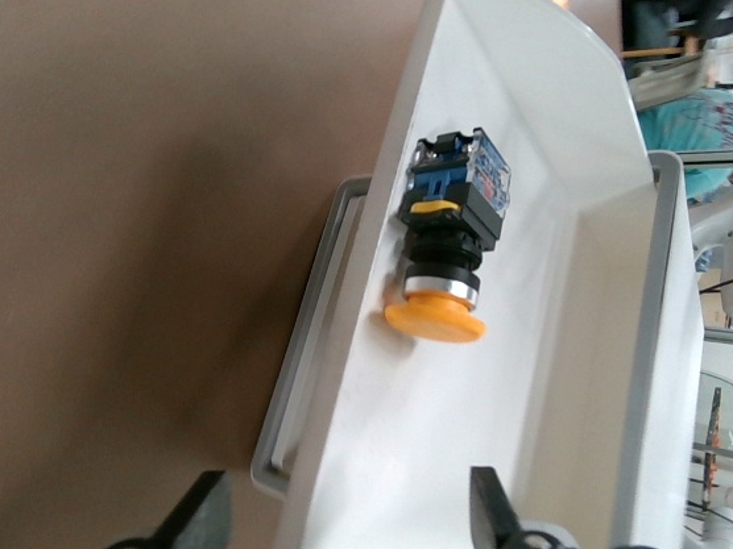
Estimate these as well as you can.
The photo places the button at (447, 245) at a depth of 21.0 centimetres.
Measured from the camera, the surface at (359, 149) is 51.7 centimetres away.
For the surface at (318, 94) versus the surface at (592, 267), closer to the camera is the surface at (592, 267).
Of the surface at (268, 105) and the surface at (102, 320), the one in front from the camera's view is the surface at (102, 320).
